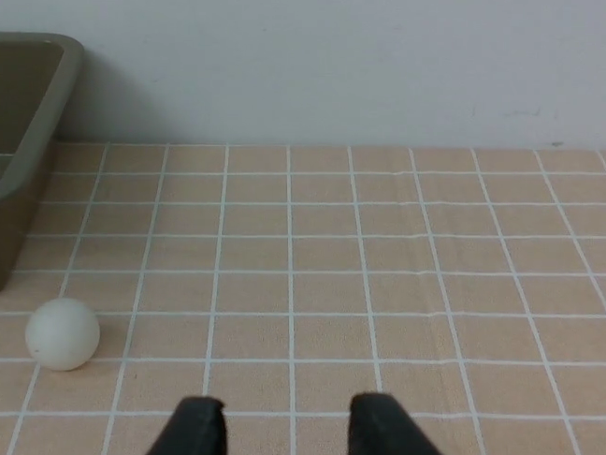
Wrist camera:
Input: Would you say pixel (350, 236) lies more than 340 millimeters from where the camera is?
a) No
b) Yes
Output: b) Yes
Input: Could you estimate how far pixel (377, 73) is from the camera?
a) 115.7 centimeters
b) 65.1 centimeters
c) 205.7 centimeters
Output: b) 65.1 centimeters
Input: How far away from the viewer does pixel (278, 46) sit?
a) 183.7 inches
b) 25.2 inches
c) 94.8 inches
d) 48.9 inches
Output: b) 25.2 inches
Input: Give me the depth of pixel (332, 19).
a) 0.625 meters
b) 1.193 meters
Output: a) 0.625 meters
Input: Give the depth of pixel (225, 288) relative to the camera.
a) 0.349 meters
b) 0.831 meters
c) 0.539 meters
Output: c) 0.539 meters
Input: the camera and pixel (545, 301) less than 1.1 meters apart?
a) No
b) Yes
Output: b) Yes
